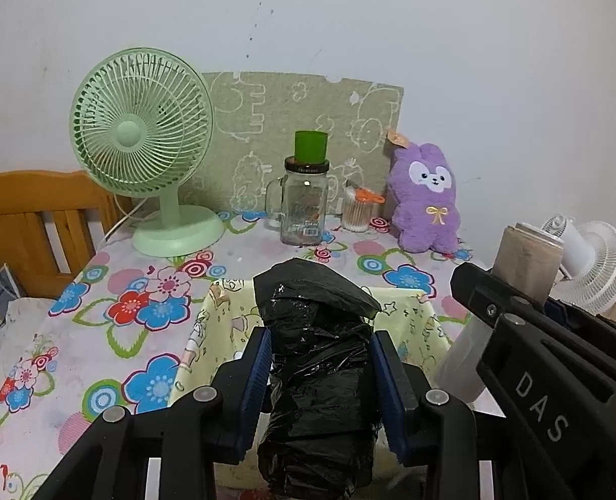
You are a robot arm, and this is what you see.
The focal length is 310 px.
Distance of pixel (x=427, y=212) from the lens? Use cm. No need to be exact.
52
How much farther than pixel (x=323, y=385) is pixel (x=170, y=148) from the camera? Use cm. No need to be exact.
27
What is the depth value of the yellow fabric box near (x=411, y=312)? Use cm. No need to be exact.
28
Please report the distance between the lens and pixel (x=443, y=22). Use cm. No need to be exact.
46
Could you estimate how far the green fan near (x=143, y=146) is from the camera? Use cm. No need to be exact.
34
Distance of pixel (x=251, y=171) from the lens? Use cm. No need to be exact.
61
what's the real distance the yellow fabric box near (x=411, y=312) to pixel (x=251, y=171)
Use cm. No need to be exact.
44
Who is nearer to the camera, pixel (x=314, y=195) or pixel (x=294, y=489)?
pixel (x=294, y=489)
